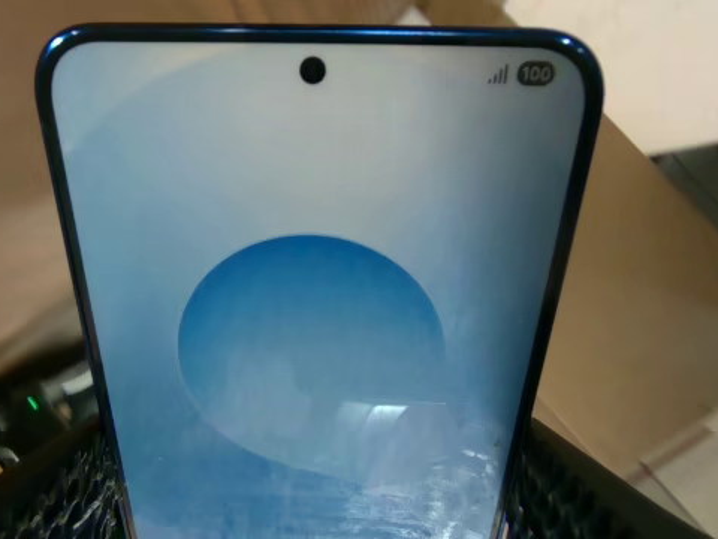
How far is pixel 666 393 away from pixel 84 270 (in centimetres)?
103.3

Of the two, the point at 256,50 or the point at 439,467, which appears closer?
the point at 256,50

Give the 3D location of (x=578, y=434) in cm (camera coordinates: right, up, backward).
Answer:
(40.3, -30.6, -93.1)

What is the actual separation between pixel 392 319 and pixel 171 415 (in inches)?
1.75

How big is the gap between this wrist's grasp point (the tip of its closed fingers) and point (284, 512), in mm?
16

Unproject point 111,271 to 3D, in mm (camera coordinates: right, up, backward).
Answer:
(-41, 0, -77)

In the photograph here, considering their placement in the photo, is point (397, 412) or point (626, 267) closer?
point (397, 412)

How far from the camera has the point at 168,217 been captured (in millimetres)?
75

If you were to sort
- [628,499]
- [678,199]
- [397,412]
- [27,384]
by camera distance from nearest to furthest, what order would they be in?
[628,499] < [397,412] < [27,384] < [678,199]

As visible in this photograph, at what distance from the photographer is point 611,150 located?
87.7cm

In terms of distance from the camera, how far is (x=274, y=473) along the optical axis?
93mm

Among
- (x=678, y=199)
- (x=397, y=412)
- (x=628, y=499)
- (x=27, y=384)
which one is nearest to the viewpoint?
(x=628, y=499)

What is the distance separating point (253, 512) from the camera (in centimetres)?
9.6

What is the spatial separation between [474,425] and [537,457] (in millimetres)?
12

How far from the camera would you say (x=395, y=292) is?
8.1 cm

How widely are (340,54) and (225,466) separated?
75 mm

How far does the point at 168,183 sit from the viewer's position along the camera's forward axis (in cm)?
7.3

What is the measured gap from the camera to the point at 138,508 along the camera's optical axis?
94 millimetres

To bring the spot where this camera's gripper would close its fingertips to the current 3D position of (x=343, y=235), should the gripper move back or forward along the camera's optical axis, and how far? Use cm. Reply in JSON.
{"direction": "back", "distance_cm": 1.7}

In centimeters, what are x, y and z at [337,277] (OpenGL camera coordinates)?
(-0.4, -0.1, -8.0)

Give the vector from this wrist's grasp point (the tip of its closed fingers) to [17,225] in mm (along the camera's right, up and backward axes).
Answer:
(-184, 59, -163)

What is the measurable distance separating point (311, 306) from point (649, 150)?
94.1cm

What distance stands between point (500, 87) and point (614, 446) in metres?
1.022

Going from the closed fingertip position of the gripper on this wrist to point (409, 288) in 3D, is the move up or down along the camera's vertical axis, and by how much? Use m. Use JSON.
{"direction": "up", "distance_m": 0.031}

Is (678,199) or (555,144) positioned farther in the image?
(678,199)

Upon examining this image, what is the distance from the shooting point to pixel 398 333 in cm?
8.4

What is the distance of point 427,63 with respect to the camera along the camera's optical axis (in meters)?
0.069
